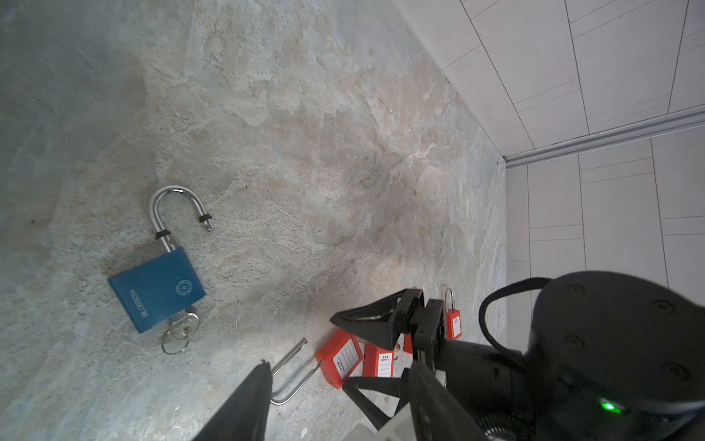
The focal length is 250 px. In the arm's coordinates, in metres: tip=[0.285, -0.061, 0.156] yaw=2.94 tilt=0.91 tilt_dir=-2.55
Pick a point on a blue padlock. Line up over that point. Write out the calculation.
Blue padlock: at (158, 288)
Where the gripper would land: (214, 320)
Error right in the image ≈ -0.042 m
Error up in the image ≈ 0.027 m
Image right, in the arm's axes = (cos(yaw), sin(yaw)) = (cos(2.94), sin(2.94)) = (-0.980, 0.200)
Image up, in the arm's axes = (-sin(yaw), cos(yaw)) = (-0.200, -0.980)
Move = error right · image right + error up · image up = -0.042 · (-0.980, 0.200) + 0.027 · (-0.200, -0.980) = (0.036, -0.035) m
New position = tip + move = (0.285, -0.061) + (0.036, -0.035) = (0.321, -0.096) m
Length of the move = √(0.036² + (-0.035)²) = 0.050 m
Lined up to begin with (within 0.02 m)? 0.050 ≥ 0.02, so no
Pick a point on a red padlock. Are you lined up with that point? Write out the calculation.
Red padlock: at (378, 366)
Where the gripper would land: (214, 320)
Error right in the image ≈ 0.185 m
Error up in the image ≈ -0.073 m
Image right, in the arm's axes = (cos(yaw), sin(yaw)) = (cos(2.94), sin(2.94)) = (-0.980, 0.200)
Image up, in the arm's axes = (-sin(yaw), cos(yaw)) = (-0.200, -0.980)
Move = error right · image right + error up · image up = 0.185 · (-0.980, 0.200) + (-0.073) · (-0.200, -0.980) = (-0.167, 0.109) m
New position = tip + move = (0.285, -0.061) + (-0.167, 0.109) = (0.118, 0.048) m
Length of the move = √((-0.167)² + 0.109²) = 0.199 m
Lined up (within 0.02 m)? 0.199 ≥ 0.02, so no
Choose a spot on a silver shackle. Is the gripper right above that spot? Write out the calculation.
Silver shackle: at (172, 189)
Where the gripper would land: (214, 320)
Error right in the image ≈ -0.038 m
Error up in the image ≈ 0.094 m
Image right, in the arm's axes = (cos(yaw), sin(yaw)) = (cos(2.94), sin(2.94)) = (-0.980, 0.200)
Image up, in the arm's axes = (-sin(yaw), cos(yaw)) = (-0.200, -0.980)
Move = error right · image right + error up · image up = -0.038 · (-0.980, 0.200) + 0.094 · (-0.200, -0.980) = (0.018, -0.100) m
New position = tip + move = (0.285, -0.061) + (0.018, -0.100) = (0.303, -0.161) m
Length of the move = √(0.018² + (-0.100)²) = 0.102 m
Lined up (within 0.02 m)? 0.102 ≥ 0.02, so no
